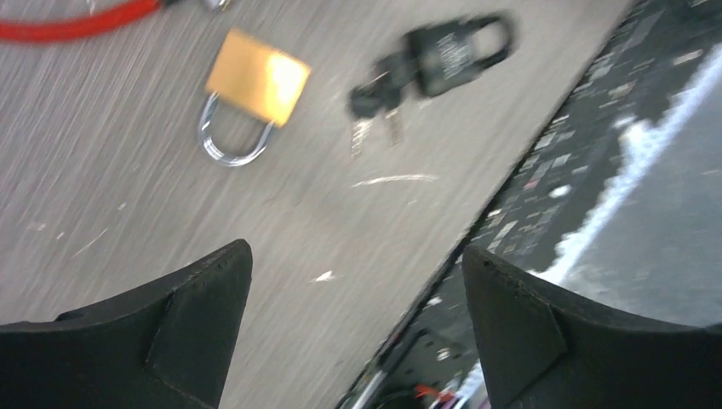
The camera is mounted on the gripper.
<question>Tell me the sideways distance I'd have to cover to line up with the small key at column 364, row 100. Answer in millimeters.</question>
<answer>right: 6 mm</answer>
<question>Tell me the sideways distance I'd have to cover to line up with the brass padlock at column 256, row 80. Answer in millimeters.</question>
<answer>left: 78 mm</answer>
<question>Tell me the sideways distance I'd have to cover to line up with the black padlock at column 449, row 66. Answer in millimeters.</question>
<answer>right: 76 mm</answer>
